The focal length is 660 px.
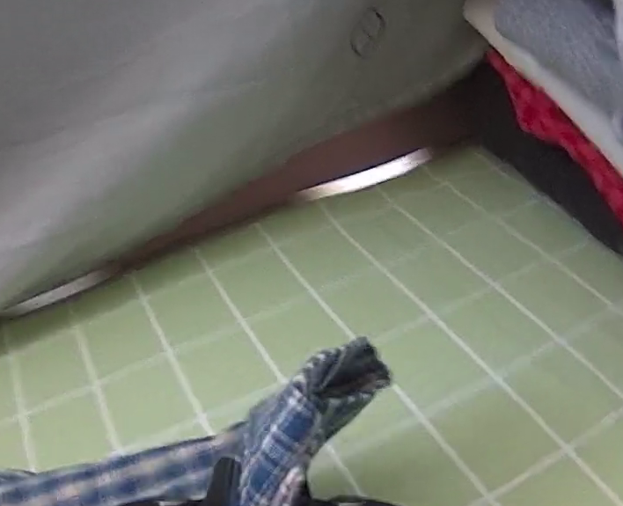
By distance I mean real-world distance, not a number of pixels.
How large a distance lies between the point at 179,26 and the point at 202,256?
13.5cm

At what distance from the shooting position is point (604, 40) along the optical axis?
7.82 inches

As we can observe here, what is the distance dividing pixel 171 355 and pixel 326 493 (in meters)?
0.109

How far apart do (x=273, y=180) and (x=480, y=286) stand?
0.137 m

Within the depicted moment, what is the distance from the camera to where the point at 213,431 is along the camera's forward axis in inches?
10.28

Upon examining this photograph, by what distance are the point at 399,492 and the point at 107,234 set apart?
195mm

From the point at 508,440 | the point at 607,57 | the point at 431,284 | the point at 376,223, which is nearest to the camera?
the point at 607,57

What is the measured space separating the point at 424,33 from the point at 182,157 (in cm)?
16.1

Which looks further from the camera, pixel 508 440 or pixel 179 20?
pixel 179 20

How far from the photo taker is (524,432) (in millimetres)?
242

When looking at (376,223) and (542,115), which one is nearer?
(542,115)

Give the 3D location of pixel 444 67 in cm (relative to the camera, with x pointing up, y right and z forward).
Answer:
(11.6, 8.3, 39.0)

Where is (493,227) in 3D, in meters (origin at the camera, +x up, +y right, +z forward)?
(0.015, 0.102, 0.357)

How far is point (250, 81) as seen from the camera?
1.037 ft

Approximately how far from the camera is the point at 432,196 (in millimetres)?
389

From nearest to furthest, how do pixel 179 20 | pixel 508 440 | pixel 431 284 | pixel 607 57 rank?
pixel 607 57 → pixel 508 440 → pixel 179 20 → pixel 431 284

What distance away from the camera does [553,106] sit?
31.8cm

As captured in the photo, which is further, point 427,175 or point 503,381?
point 427,175

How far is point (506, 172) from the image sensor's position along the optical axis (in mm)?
403

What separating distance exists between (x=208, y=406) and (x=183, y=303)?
75mm

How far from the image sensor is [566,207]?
0.357m

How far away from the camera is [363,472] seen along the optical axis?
9.34 inches

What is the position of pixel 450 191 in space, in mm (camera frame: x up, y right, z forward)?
(38, 85, 392)
